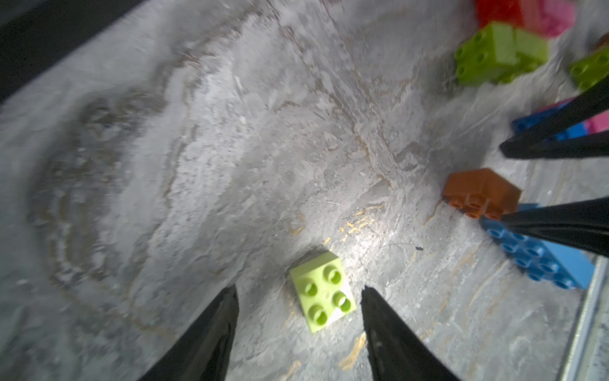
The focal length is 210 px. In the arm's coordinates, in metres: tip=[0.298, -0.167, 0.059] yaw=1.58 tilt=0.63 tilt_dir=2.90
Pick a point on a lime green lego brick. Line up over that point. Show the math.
Lime green lego brick: pixel (322, 291)
Where the gripper would land: (289, 275)
Error right in the image ≈ 0.019 m
Error up in the image ≈ -0.007 m
Image right, in the arm's axes = (cos(yaw), sin(yaw)) = (cos(1.58), sin(1.58)) = (-0.009, 1.000)
Image up, in the arm's axes = (-sin(yaw), cos(yaw)) = (-1.000, -0.009)
Move = error right × image right + error up × image up = 0.019 × (-0.009, 1.000) + (-0.007) × (-1.000, -0.009) = (0.007, 0.019) m
New position = tip + move = (0.298, -0.167) + (0.007, 0.019) = (0.305, -0.148) m
Length of the move = √(0.007² + 0.019²) = 0.02025 m
Lined up already (within 0.02 m)? 0.02025 ≥ 0.02, so no
